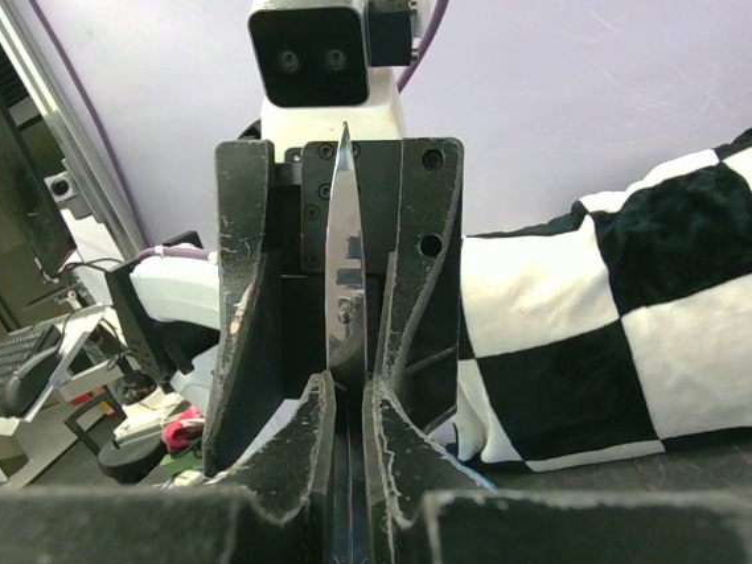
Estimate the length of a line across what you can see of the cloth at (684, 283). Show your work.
Real size ~ 29.9 cm
Edge pixels: (659, 165), (719, 443)
Apparent size = sqrt((719 - 659)**2 + (443 - 165)**2) = 284 px
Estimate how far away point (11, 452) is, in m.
4.07
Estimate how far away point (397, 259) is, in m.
0.19
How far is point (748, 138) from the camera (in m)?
0.58
